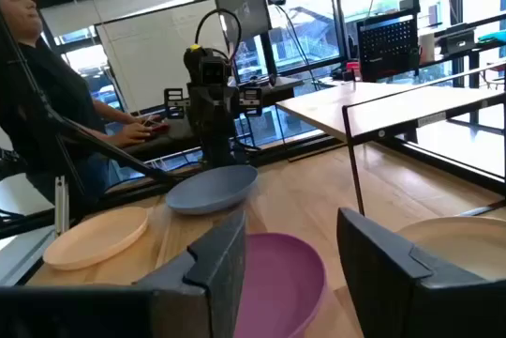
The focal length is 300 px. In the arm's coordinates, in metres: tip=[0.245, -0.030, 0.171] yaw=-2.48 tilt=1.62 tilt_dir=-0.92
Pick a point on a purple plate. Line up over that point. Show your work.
Purple plate: pixel (286, 273)
Where the gripper would land: below the image
Error right in the image: about -0.023 m
Error up in the image: about 0.210 m
Image right, in the arm's axes = (cos(yaw), sin(yaw)) = (cos(-2.48), sin(-2.48)) = (-0.789, -0.614)
Image up, in the arm's axes = (-sin(yaw), cos(yaw)) = (0.614, -0.789)
Move = error right * image right + error up * image up = -0.023 * (-0.789, -0.614) + 0.210 * (0.614, -0.789) = (0.147, -0.152) m
New position = tip + move = (0.245, -0.030) + (0.147, -0.152) = (0.392, -0.182) m
Distance to move = sqrt(0.147^2 + (-0.152)^2) = 0.211 m
Lined up before moving (within 0.02 m)? 0.211 >= 0.02, so no
